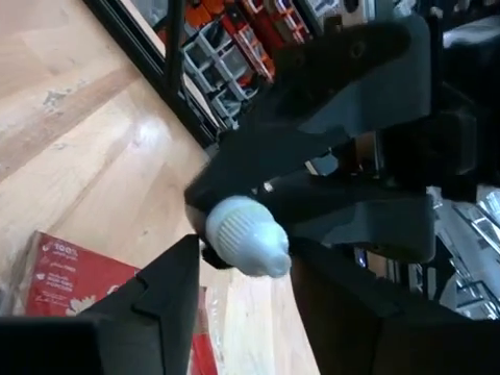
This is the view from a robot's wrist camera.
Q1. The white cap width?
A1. 1.7 centimeters

